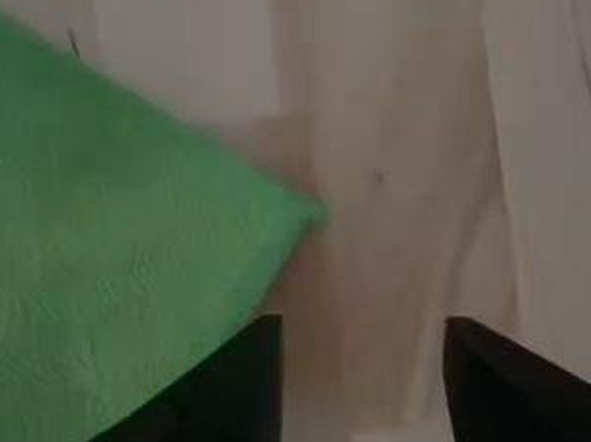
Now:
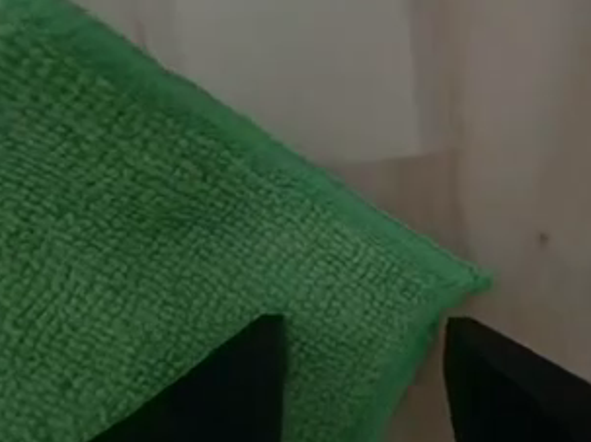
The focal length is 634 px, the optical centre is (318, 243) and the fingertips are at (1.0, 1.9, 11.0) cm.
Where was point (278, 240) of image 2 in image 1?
[167, 184]
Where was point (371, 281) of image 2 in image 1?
[241, 214]
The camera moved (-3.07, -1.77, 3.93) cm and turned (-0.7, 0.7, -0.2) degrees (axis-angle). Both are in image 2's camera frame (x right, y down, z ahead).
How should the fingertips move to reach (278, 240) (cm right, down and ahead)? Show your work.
Same point in image 1: (167, 184)
Lens distortion: small
With the camera's turn undone = (167, 184) rotated by (0.7, -0.7, 0.2) degrees = (159, 175)
Parallax in x = 159 - 278 = -119 px
Pixels from centre = 159 - 318 = -159 px
Depth = (focal length * move right - pixels from centre * move ahead) / parallax = (634 * (-3.07) - (-159) * 3.93) / (-119) = (-1946.38 - (-624.87)) / (-119) = -1321.51 / (-119) = 11.1 cm
Right of the camera = (x - centre x) * depth / focal length = (278 - 318) * 11.1 / 634 = -0.7 cm
Down from the camera = (y - centre y) * depth / focal length = (240 - 243) * 11.1 / 634 = -0.1 cm
From the fingertips = (right, down, depth) - fingertips = (-0.7, -0.1, 11.1) - (1.0, 1.9, 11.0) = (-1.7, -2.0, 0.1) cm
Between the fingers? maybe
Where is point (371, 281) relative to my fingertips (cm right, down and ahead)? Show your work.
Same point in image 1: (241, 214)
Lens distortion: small
With the camera's turn undone = (241, 214) rotated by (0.7, -0.7, 0.2) degrees = (233, 206)
Parallax in x = 233 - 371 = -138 px
Pixels from centre = 233 - 318 = -85 px
Depth = (focal length * move right - pixels from centre * move ahead) / parallax = (634 * (-3.07) - (-85) * 3.93) / (-138) = (-1946.38 - (-334.05)) / (-138) = -1612.33 / (-138) = 11.7 cm
Right of the camera = (x - centre x) * depth / focal length = (371 - 318) * 11.7 / 634 = 1.0 cm
Down from the camera = (y - centre y) * depth / focal length = (281 - 243) * 11.7 / 634 = 0.7 cm
From the fingertips = (right, down, depth) - fingertips = (1.0, 0.7, 11.7) - (1.0, 1.9, 11.0) = (0.0, -1.2, 0.7) cm
Between the fingers? maybe
